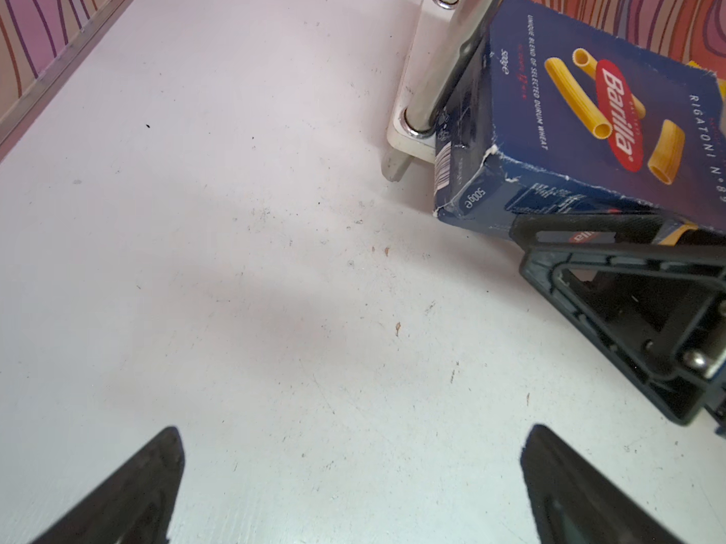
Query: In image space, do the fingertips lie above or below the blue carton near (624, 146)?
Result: below
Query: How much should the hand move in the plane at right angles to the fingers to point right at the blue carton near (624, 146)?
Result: right by 17.2 centimeters and up by 4.8 centimeters
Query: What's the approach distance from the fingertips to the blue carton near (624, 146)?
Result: approximately 15.5 centimeters
